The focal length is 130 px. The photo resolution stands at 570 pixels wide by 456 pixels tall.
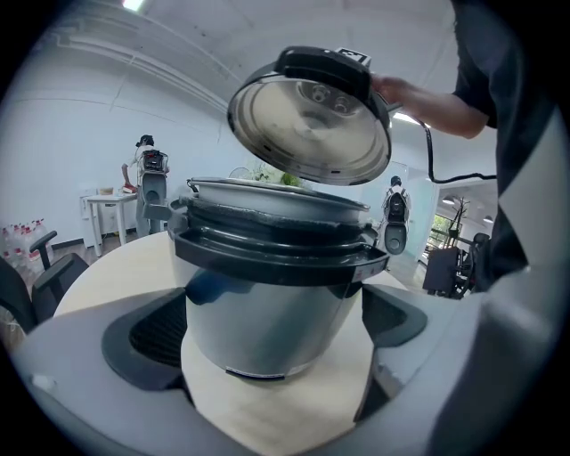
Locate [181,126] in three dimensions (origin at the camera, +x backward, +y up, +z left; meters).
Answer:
(-1.987, 2.064, 2.060)

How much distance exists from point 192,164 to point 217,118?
1400 millimetres

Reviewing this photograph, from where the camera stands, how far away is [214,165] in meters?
3.06

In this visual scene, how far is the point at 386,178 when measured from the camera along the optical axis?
2.79 m

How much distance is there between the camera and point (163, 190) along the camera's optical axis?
54.75 inches

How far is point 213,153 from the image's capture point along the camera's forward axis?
115.69 inches

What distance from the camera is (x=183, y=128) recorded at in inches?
81.24

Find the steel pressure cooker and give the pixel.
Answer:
(267, 303)

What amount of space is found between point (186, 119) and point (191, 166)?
3.486ft

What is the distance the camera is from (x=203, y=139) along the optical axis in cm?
257.0

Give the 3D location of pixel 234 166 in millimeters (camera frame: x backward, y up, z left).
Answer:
(-3673, 1777, 1378)

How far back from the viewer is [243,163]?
13.038 ft

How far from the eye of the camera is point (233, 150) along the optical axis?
348.1cm
